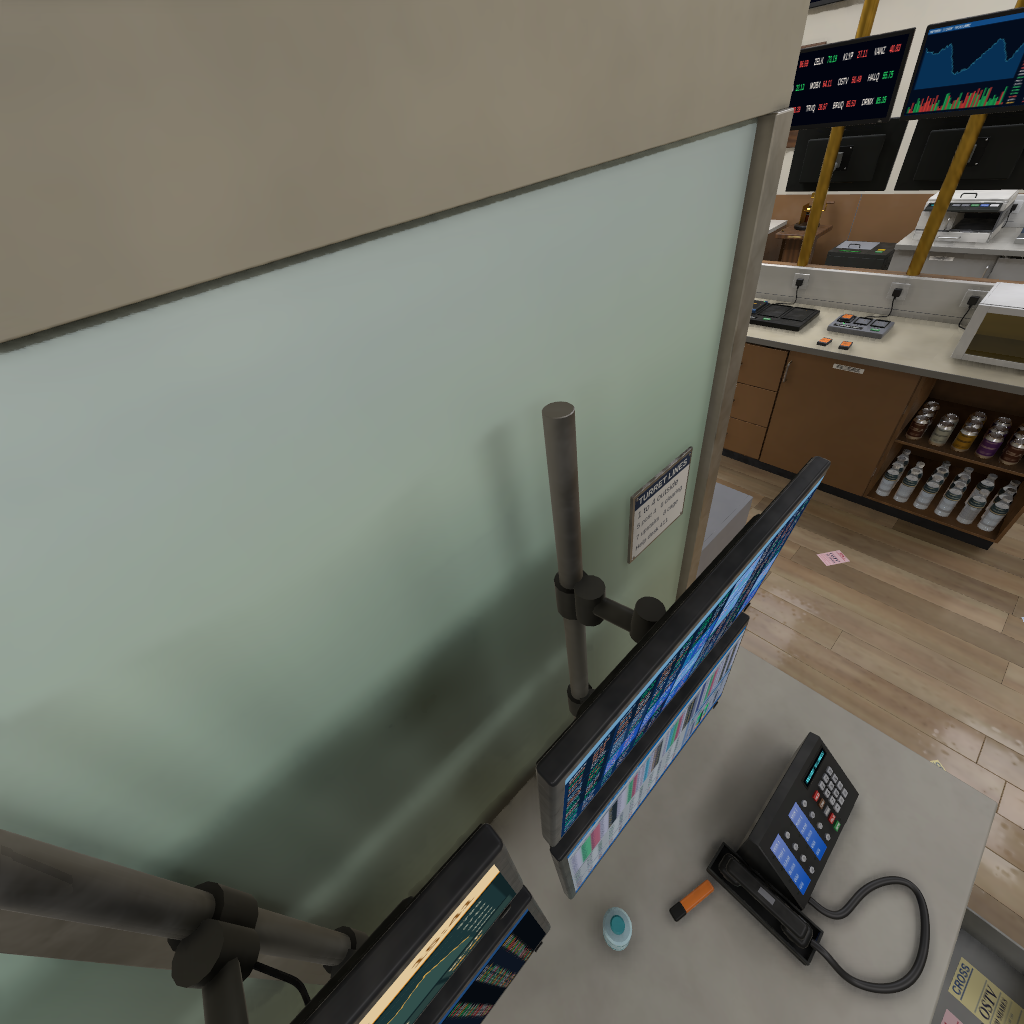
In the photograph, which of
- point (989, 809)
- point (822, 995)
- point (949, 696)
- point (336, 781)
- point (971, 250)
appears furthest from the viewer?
point (971, 250)

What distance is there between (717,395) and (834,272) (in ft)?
7.918

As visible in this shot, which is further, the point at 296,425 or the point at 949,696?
the point at 949,696

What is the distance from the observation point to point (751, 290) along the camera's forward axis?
88.6cm

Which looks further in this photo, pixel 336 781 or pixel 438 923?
pixel 336 781

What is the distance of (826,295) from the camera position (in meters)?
2.711

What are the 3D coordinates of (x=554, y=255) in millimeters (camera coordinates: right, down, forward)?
(52, -314, 553)

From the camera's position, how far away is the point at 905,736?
1.797m

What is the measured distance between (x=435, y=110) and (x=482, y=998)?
3.478ft

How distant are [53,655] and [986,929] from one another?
5.889 feet

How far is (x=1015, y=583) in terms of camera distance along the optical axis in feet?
7.264

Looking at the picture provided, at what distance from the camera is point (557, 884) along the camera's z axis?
1030 mm

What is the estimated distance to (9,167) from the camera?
0.245 meters

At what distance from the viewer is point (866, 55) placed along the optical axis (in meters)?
2.020

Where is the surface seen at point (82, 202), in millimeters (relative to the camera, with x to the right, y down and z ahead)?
(-255, -184, 268)

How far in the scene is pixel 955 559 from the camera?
235.9cm

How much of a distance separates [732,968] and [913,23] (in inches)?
216.40

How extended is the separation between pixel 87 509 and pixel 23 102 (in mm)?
250

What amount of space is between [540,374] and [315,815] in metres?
0.749

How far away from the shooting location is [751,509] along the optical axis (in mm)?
2822

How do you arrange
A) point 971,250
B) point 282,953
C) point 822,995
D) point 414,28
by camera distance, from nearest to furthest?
1. point 414,28
2. point 282,953
3. point 822,995
4. point 971,250

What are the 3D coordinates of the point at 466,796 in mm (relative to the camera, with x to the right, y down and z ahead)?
(-107, 666, 1056)
